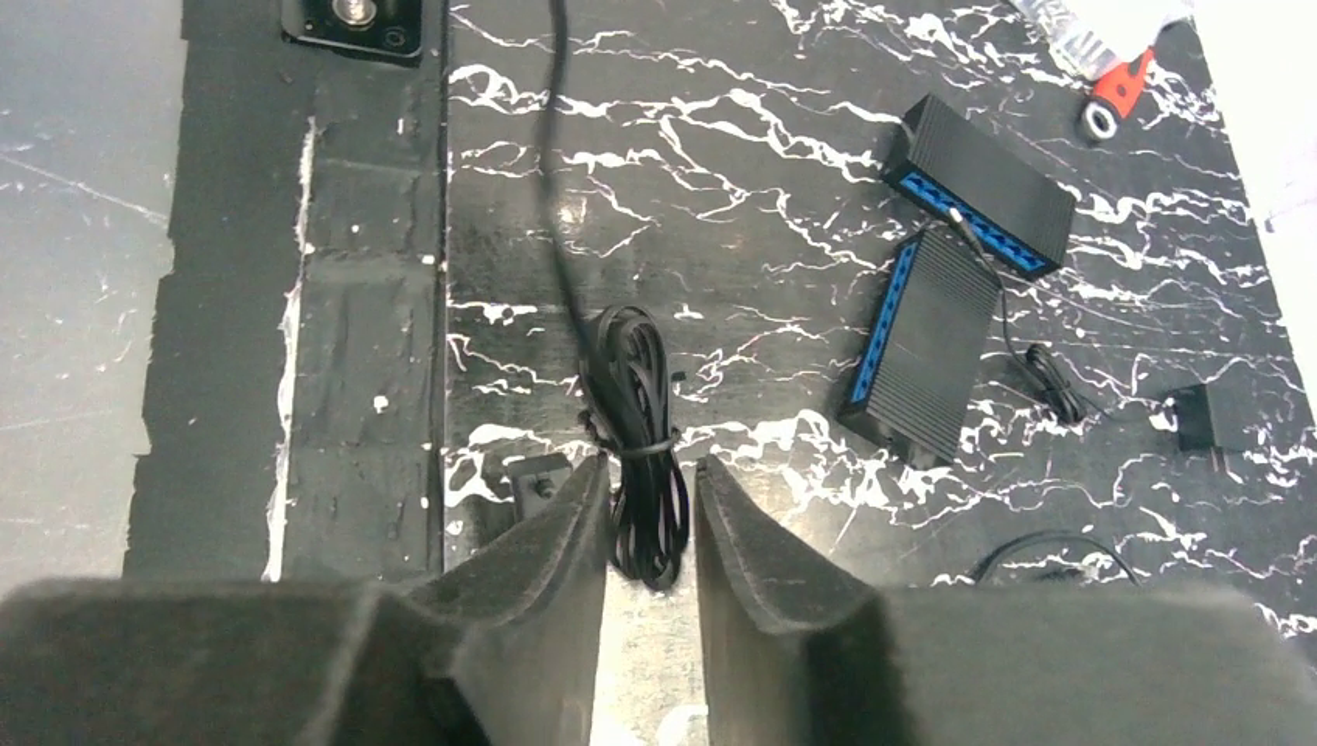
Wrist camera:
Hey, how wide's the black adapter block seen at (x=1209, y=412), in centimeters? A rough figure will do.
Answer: 5 centimeters
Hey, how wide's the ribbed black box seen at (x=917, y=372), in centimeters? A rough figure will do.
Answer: 7 centimeters
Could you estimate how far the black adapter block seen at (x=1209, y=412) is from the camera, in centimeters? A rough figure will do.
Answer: 49 centimeters
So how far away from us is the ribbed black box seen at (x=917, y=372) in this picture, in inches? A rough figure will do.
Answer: 16 inches
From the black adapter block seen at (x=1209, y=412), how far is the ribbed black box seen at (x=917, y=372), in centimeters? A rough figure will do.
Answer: 27 centimeters
